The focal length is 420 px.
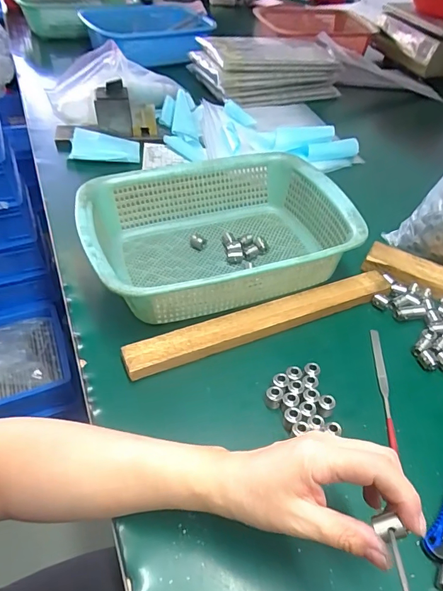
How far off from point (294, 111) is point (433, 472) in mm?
771

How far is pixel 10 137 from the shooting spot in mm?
1387

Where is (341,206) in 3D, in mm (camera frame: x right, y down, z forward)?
(141, -101, 494)

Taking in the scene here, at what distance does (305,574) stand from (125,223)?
439 mm

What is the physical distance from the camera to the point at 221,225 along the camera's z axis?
0.581 m

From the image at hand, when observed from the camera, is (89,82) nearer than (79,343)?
No

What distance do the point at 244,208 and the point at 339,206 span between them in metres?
0.146

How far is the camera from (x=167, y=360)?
405mm

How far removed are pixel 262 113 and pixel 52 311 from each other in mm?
749

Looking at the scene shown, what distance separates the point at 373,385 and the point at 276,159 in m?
0.323

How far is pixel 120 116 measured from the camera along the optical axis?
73.1 centimetres

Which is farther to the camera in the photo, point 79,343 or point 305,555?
point 79,343

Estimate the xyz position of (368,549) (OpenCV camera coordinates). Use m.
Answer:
(0.078, 0.135, 0.201)

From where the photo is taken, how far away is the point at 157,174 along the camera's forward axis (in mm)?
544

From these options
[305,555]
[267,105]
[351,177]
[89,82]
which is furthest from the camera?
[351,177]

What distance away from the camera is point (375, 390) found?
1.283 ft

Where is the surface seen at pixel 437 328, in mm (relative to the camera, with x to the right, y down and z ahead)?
(236, 37, 438)

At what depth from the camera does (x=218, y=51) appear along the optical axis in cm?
89.1

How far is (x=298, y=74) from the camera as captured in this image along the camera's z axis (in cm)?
90.7

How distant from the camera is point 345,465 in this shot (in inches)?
8.46

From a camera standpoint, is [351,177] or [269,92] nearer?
[269,92]

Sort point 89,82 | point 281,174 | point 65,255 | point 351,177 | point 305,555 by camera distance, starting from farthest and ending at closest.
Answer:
point 351,177, point 89,82, point 65,255, point 281,174, point 305,555

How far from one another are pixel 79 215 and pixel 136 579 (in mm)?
350
